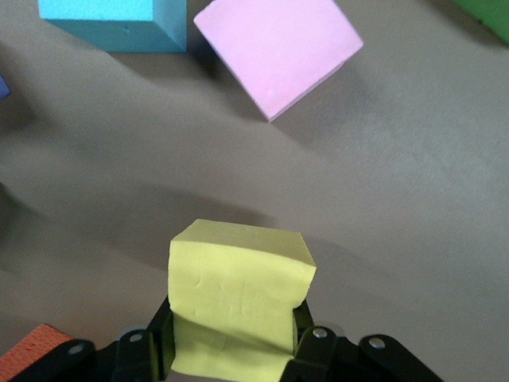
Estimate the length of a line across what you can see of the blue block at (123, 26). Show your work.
True size ≈ 7.7 cm
Opposite edges: (55, 26), (187, 26)
Apparent size = 187 - 55 = 132 px
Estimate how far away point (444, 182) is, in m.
0.218
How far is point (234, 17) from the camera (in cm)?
15.2
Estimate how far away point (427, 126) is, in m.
0.212
